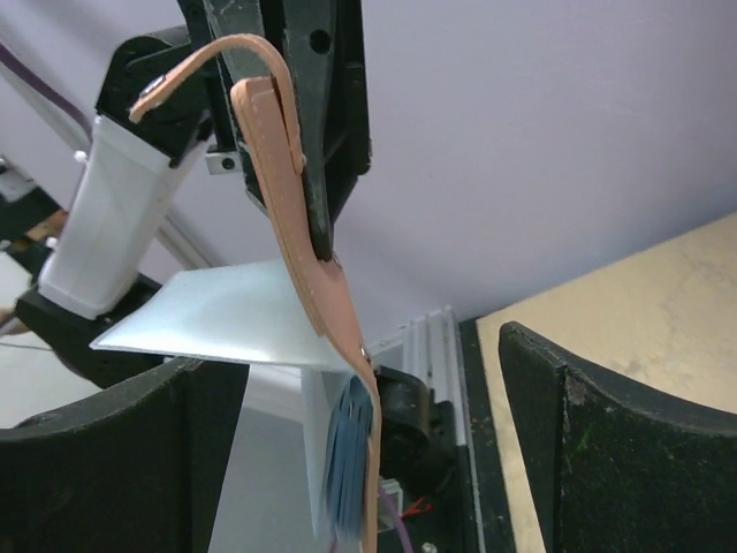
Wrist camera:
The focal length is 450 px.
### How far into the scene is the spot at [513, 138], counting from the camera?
0.579 m.

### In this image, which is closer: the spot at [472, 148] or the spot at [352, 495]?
The spot at [352, 495].

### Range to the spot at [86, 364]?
0.385 m.

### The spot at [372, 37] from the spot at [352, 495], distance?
0.528 m.

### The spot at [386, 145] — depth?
0.600 m.

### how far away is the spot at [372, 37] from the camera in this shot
0.527 m.

